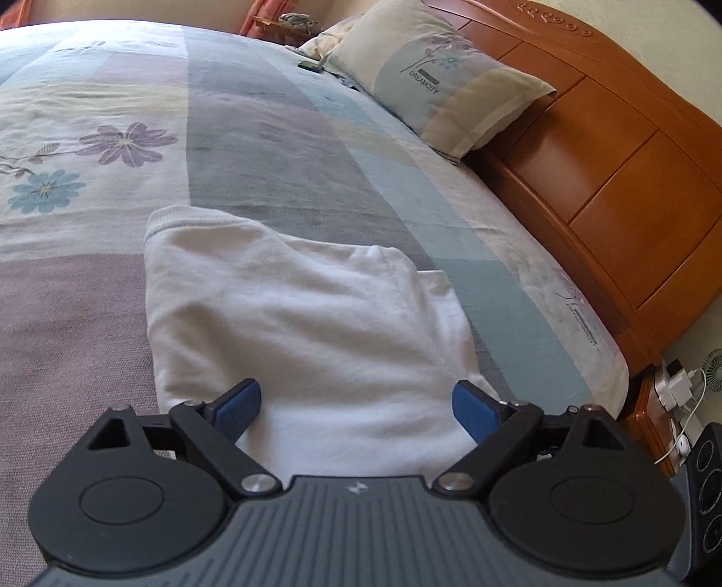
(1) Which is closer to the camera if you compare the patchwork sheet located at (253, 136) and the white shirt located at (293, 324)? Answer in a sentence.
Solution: The white shirt is nearer the lens.
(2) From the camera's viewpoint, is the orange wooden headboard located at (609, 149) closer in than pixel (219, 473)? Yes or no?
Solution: no
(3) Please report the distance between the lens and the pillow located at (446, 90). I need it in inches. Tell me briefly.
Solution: Looks like 26.3 inches.
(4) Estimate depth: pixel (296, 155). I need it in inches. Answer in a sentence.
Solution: Its depth is about 14.8 inches.
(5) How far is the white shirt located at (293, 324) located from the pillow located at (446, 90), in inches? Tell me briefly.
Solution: Around 29.9 inches, point to point.
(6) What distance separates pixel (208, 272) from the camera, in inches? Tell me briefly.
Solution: Approximately 6.8 inches.
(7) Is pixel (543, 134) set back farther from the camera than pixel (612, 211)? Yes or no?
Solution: yes
